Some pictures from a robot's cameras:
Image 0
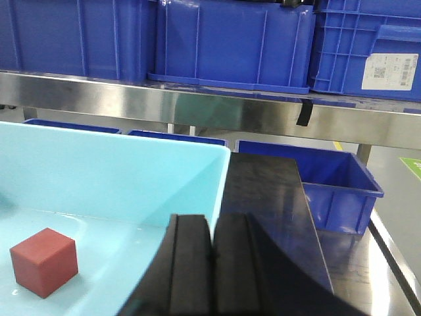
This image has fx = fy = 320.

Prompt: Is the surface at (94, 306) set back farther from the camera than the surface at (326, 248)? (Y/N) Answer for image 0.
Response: N

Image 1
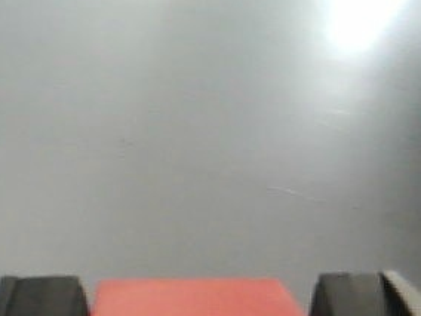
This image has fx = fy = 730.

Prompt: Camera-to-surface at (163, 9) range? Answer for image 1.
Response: About 201.6 centimeters

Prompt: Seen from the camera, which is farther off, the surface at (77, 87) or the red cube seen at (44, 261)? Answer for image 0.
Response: The surface at (77, 87)

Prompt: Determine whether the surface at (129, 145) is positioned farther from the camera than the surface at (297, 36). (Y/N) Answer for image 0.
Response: N

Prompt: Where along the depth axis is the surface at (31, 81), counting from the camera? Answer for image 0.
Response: About 56.4 centimeters

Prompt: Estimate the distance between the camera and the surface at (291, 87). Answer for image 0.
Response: About 68.7 centimeters

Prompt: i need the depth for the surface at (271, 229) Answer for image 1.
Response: About 149.3 centimeters

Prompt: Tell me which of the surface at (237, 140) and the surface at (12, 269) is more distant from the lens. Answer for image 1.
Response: The surface at (237, 140)

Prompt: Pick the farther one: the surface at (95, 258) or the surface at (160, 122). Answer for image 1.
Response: The surface at (160, 122)

